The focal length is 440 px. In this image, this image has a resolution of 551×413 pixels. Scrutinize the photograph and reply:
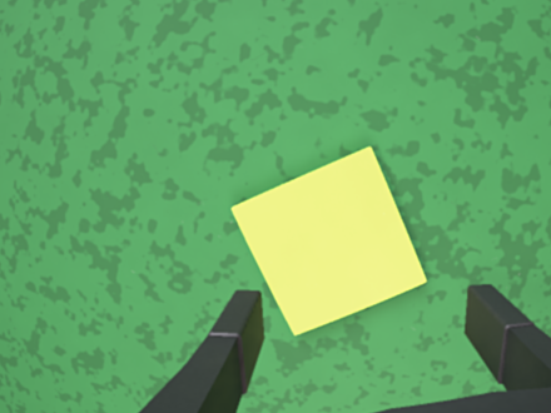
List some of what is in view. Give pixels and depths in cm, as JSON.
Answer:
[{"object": "tile", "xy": [331, 242], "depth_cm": 21.4}]

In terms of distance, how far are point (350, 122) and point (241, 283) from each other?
0.100 m

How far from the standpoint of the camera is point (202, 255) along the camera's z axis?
9.02 inches

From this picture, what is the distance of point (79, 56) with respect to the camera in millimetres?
219

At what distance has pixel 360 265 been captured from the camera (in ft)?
0.704

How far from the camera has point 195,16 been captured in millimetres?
207

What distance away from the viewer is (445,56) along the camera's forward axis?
19.5 centimetres

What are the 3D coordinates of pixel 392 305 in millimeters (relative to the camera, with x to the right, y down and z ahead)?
(60, 53, 221)

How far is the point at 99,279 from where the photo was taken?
0.240 meters

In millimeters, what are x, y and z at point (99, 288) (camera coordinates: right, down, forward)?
(-104, 48, 242)

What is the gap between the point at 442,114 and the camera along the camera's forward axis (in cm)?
20.0

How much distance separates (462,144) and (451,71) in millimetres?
37

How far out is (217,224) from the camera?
0.737 feet
